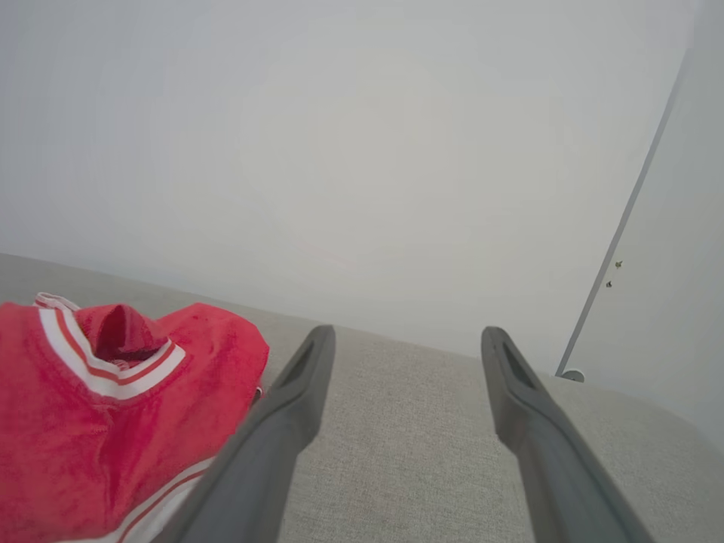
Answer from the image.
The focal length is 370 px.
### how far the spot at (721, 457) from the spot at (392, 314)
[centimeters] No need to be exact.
The distance is about 47 cm.

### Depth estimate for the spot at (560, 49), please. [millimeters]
Somewhere near 478 mm.

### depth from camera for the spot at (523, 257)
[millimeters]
About 565 mm.

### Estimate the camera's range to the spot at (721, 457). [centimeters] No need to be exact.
About 33 cm.

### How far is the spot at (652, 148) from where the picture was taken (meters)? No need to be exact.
The camera is 0.49 m from the spot at (652, 148).

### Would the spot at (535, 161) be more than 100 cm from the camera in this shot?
No.

